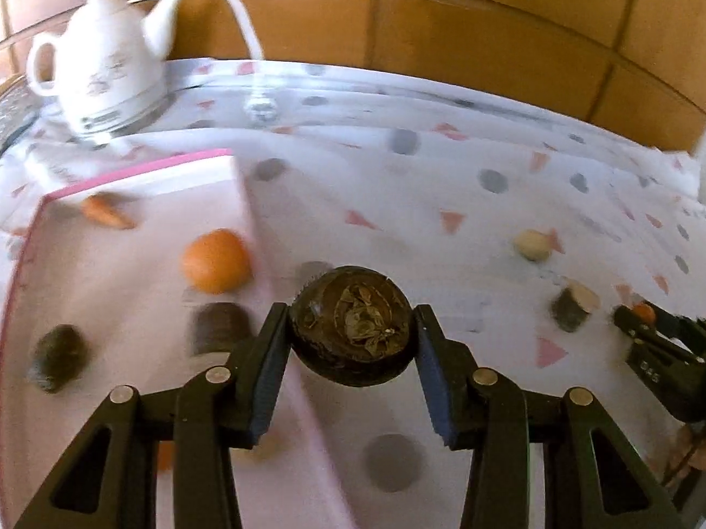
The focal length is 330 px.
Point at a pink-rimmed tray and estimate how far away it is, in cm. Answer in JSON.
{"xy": [147, 174], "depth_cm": 23.7}
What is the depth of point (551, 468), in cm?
5.1
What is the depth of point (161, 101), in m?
0.360
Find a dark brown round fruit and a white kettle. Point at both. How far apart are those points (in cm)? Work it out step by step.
Dark brown round fruit: at (353, 326), depth: about 9.8 cm
White kettle: at (98, 74), depth: about 25.9 cm
Gap in the image plane: about 33.8 cm
Depth gap = 25.9 - 9.8 = 16.1 cm
Straight-line distance = sqrt(gap in the image plane^2 + depth gap^2) = sqrt(33.8^2 + 16.1^2) = 37.4 cm
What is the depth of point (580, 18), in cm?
33.5
